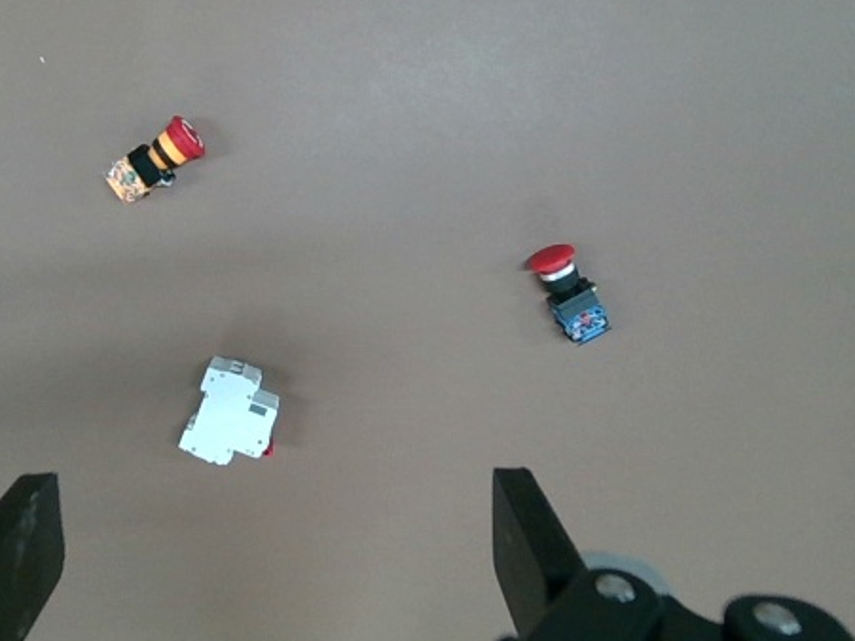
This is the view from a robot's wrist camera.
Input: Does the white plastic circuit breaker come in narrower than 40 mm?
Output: no
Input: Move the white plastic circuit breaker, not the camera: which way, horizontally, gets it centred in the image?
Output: right
